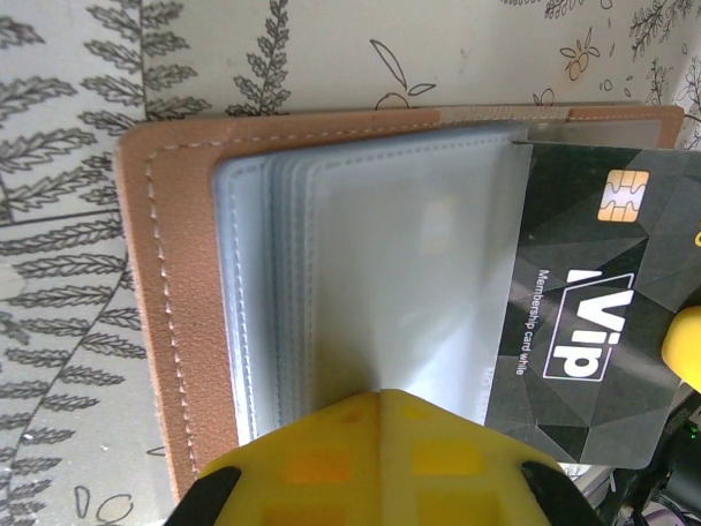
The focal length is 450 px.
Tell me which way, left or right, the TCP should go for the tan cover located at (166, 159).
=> left
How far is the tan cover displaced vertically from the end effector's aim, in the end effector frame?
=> 5.6 cm up
